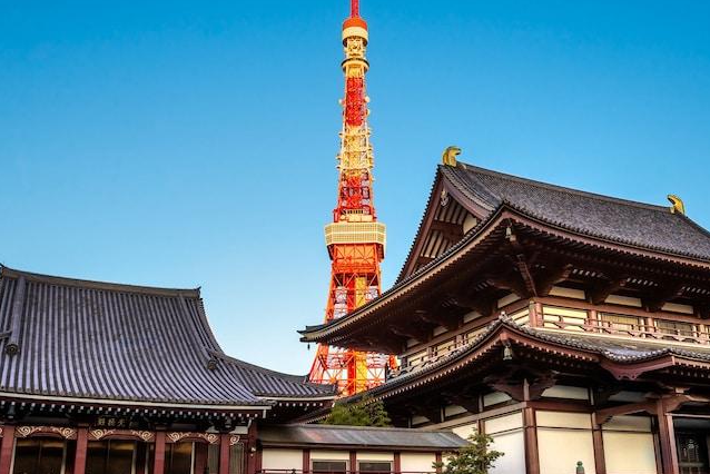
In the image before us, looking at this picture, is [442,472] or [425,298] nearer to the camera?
[442,472]

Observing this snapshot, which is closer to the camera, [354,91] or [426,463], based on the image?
[426,463]

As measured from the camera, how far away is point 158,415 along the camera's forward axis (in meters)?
25.2

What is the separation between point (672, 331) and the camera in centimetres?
3054

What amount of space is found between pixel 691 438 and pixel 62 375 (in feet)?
75.4

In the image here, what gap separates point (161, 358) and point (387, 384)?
9555mm

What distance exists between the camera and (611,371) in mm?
23741

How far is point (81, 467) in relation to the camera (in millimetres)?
23917

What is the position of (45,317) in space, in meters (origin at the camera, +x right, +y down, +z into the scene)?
(-12.45, 3.26, 30.68)

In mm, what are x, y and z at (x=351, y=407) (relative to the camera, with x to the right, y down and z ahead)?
(-171, 8027, 35314)

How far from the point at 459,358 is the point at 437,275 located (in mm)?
5179

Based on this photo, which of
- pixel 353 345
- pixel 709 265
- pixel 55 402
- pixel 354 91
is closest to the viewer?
pixel 55 402

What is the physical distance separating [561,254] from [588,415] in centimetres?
586

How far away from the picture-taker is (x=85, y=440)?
24395 mm

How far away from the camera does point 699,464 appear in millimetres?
27650

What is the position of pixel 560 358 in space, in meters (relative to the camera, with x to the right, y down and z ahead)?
(6.65, 3.95, 24.21)

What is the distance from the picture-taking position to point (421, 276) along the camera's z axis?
3083 cm

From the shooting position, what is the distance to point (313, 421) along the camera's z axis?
3512 cm

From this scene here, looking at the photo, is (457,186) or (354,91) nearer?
(457,186)

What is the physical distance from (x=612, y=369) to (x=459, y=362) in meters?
5.13

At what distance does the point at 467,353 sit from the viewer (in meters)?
25.3

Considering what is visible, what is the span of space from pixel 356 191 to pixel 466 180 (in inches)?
1619

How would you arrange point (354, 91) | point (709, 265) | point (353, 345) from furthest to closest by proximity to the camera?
point (354, 91), point (353, 345), point (709, 265)
